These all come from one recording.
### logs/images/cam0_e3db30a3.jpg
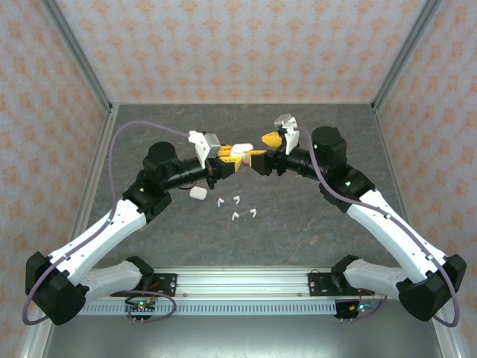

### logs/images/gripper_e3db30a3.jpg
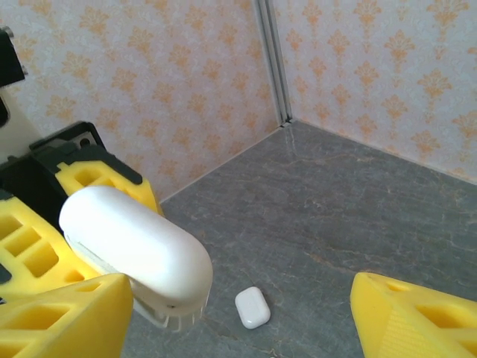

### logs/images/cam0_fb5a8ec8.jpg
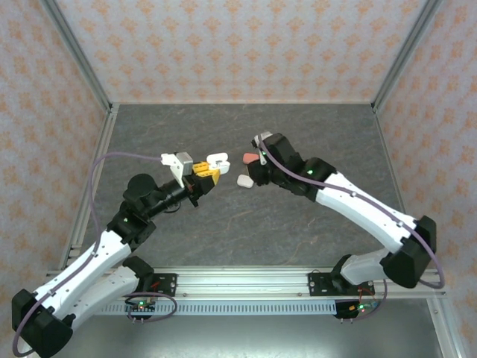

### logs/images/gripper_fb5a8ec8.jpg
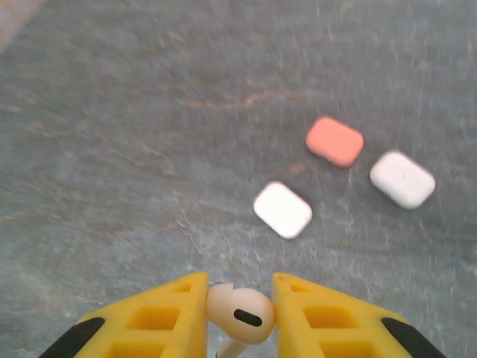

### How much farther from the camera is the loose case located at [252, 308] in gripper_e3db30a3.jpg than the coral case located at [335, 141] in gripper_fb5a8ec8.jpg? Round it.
0.11 m

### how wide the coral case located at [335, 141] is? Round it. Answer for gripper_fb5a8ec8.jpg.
0.06 m

